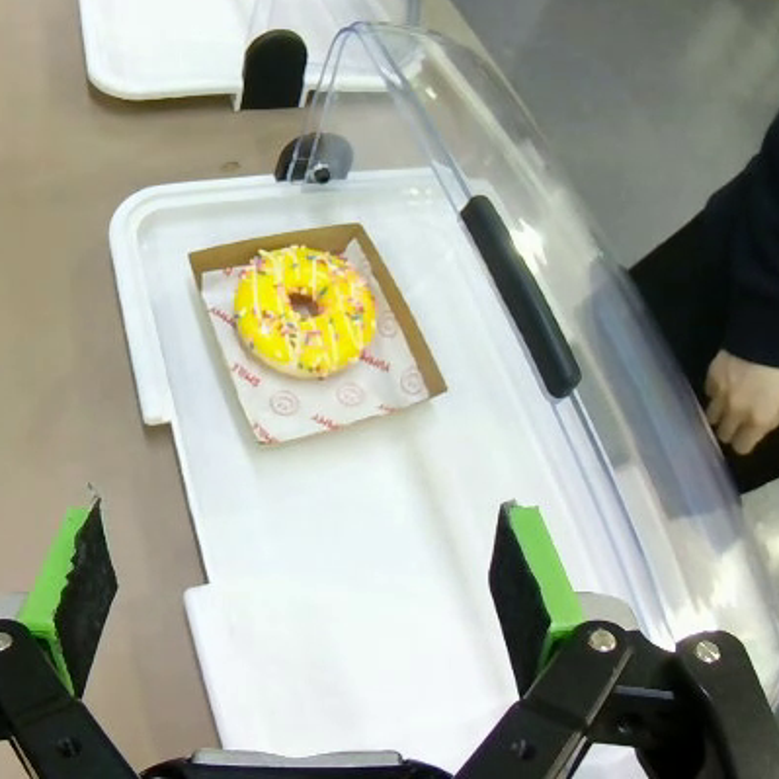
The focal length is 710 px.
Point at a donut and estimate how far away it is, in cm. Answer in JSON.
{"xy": [305, 309], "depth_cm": 45.3}
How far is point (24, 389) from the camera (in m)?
0.423
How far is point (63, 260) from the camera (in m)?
0.479
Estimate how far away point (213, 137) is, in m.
0.568
